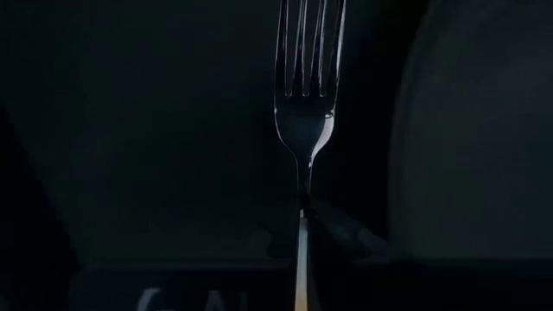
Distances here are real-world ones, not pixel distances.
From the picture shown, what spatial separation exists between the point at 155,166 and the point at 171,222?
2.5cm

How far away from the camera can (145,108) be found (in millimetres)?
109

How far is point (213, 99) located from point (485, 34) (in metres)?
0.13

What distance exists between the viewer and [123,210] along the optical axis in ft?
0.37

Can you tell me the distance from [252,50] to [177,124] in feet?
0.14

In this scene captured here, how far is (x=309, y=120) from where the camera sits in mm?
108

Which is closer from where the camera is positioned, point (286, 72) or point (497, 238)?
point (286, 72)

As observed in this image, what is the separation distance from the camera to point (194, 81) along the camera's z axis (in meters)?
0.11

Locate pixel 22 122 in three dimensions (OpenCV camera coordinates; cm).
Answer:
(-9.3, -1.3, 10.1)

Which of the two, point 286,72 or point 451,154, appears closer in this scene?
point 286,72

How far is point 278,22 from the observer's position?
0.360ft

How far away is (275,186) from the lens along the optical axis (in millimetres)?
124

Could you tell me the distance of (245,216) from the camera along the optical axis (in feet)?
0.41

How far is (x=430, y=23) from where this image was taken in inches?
4.88

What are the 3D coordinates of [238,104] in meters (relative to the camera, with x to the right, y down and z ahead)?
(-0.017, -0.022, 0.116)

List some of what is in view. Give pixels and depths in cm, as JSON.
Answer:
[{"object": "fork", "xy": [304, 113], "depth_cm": 10.8}]

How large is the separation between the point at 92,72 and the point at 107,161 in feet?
0.11
